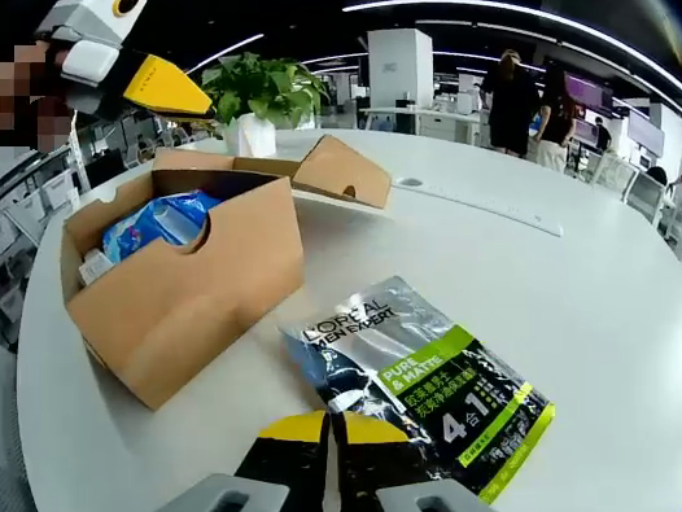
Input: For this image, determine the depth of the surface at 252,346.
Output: Roughly 16.6 cm.
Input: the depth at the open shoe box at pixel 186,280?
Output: Roughly 12.6 cm.
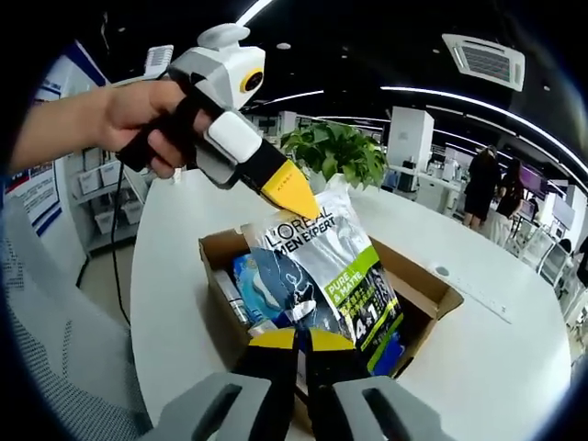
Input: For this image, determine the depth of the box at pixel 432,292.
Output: Roughly 27.8 cm.
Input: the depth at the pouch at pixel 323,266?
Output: Roughly 14.0 cm.
